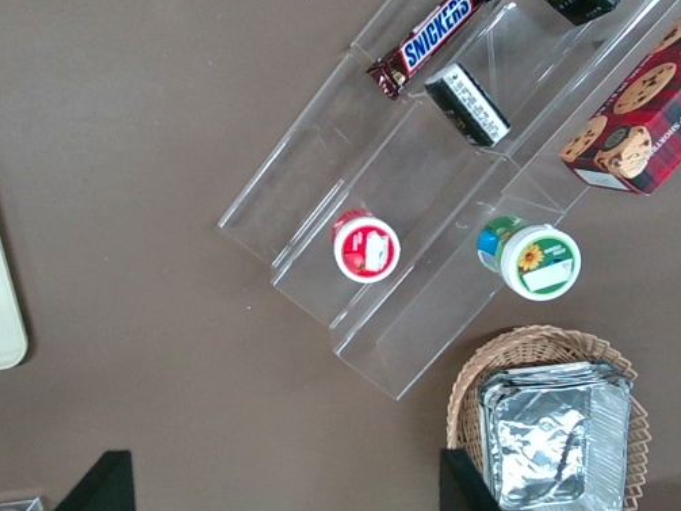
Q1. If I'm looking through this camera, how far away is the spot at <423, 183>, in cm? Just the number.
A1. 58.9

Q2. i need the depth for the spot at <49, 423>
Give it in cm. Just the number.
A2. 61.9

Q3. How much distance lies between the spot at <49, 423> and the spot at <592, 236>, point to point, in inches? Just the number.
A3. 26.0

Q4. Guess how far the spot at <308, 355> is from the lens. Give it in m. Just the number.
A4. 0.624

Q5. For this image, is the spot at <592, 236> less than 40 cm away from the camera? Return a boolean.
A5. False

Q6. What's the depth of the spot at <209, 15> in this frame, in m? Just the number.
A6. 0.534

